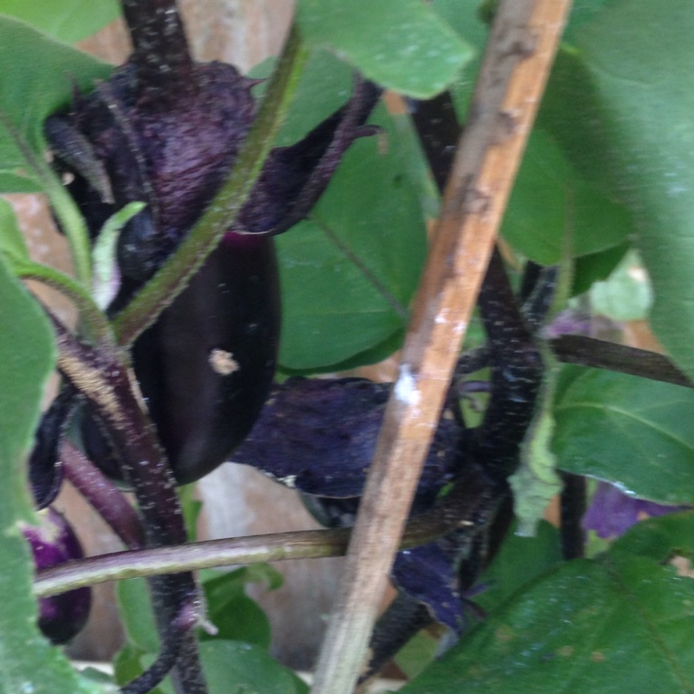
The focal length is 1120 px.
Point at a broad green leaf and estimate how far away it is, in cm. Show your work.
Position in the image: (352, 235)
Edges: (343, 369), (349, 68)
Apparent span = √((349 − 343)² + (369 − 68)²) = 301 px
Physical span ≈ 12.5 cm
Distance from the camera = focal length × physical span / apparent span = 1120 × 12.5 / 301 = 46.5 cm
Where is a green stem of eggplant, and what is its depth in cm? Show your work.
Position in the image: (220, 554)
Edges: (36, 580), (451, 524)
Apparent span = √((451 − 36)² + (580 − 524)²) = 419 px
Physical span ≈ 12.0 cm
Distance from the camera = focal length × physical span / apparent span = 1120 × 12.0 / 419 = 32.1 cm
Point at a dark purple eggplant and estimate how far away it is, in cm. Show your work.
Position in the image: (212, 356)
Edges: (177, 481), (250, 237)
Apparent span = √((250 − 177)² + (481 − 237)²) = 255 px
Physical span ≈ 7.8 cm
Distance from the camera = focal length × physical span / apparent span = 1120 × 7.8 / 255 = 34.3 cm
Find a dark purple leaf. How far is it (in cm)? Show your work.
Position in the image: (336, 439)
Edges: (252, 429), (459, 452)
Apparent span = √((459 − 252)² + (452 − 429)²) = 208 px
Physical span ≈ 7.2 cm
Distance from the camera = focal length × physical span / apparent span = 1120 × 7.2 / 208 = 38.8 cm
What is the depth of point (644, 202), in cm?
30.1
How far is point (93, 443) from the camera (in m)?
0.369
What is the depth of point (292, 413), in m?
0.392
